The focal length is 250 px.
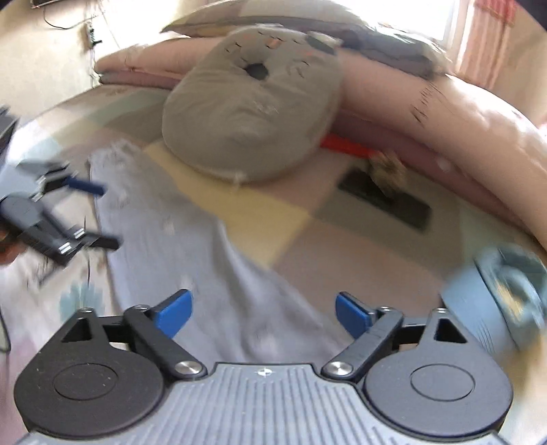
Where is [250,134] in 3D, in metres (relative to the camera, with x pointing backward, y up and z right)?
(-0.328, 0.136, -0.019)

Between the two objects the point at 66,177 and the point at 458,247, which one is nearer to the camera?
the point at 66,177

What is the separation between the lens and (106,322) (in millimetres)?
76

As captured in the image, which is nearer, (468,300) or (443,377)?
(443,377)

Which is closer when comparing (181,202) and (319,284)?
(319,284)

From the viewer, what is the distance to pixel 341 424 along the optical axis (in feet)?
0.12

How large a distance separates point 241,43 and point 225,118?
196 mm

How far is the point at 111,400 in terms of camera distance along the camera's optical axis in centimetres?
3.9

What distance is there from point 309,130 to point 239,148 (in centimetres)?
10.5

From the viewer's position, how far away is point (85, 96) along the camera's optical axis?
0.81 meters

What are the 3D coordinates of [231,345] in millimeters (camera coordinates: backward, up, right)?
(-203, -94, -28)

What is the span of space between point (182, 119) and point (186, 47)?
40.3 cm

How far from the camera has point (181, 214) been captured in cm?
31.3

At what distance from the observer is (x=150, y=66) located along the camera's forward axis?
66.3cm

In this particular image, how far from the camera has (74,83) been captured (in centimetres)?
110.2

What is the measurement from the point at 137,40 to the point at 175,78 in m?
1.38

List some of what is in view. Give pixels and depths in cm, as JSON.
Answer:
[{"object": "folded pink quilt", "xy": [445, 130], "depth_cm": 34.3}, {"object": "shirt", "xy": [191, 240], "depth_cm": 28.3}]

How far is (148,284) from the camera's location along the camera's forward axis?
0.24 metres
